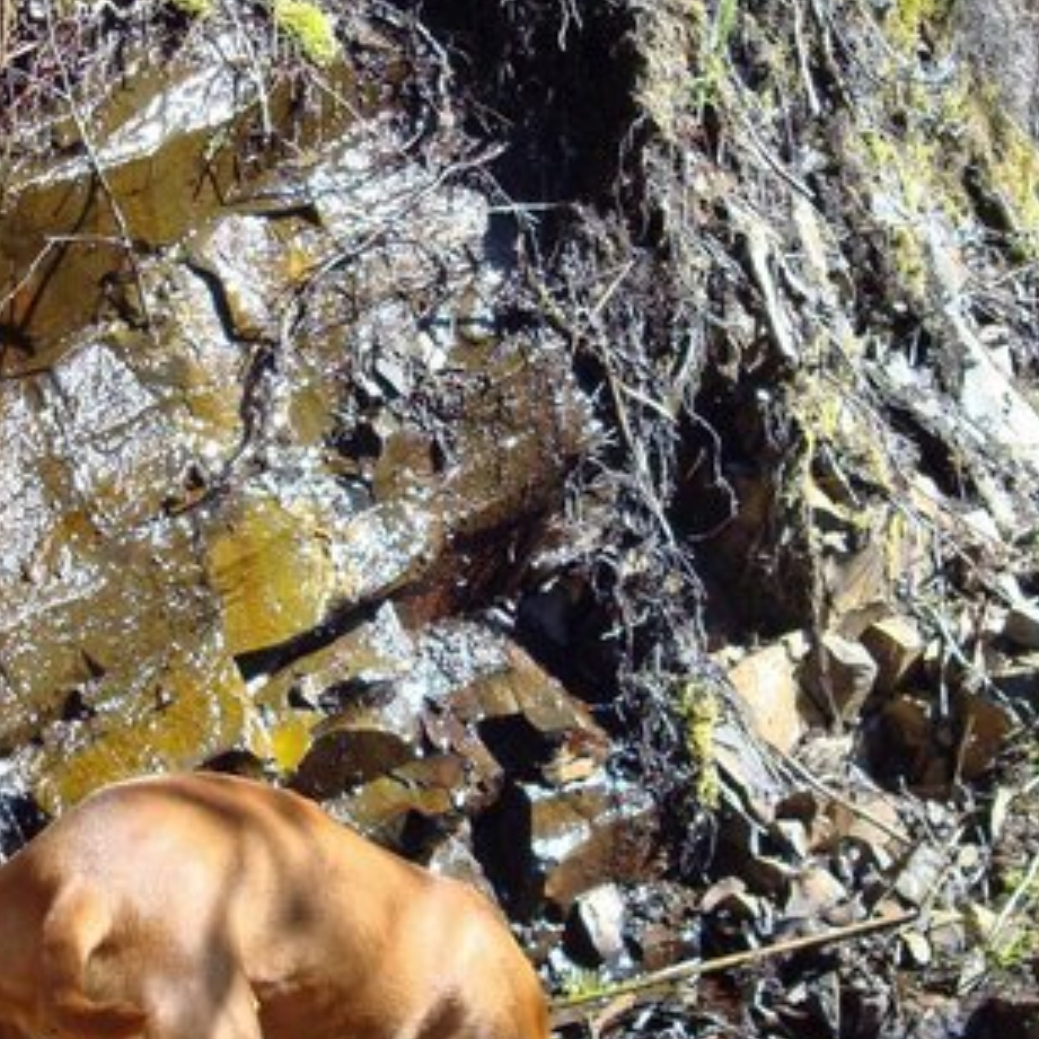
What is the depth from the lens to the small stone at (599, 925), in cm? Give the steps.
Opposite edges: (605, 882), (604, 967)
True size across the view ≈ 18.9 cm
Size in the image = √((605 - 604)² + (967 - 882)²) = 85 px
Focal length ≈ 2330 px
Distance = focal length · true size / size in the image = 2330 · 18.9 / 85 = 518.1 cm
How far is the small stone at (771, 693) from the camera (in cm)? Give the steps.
Opposite edges: (784, 636), (784, 754)
True size across the view ≈ 28.8 cm
Size in the image = 754 - 636 = 118 px
Distance = focal length · true size / size in the image = 2330 · 28.8 / 118 = 568.7 cm
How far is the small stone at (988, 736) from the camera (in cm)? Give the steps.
Opposite edges: (984, 691), (971, 780)
True size across the view ≈ 22.3 cm
Size in the image = √((984 - 971)² + (780 - 691)²) = 90 px
Distance = focal length · true size / size in the image = 2330 · 22.3 / 90 = 577.3 cm
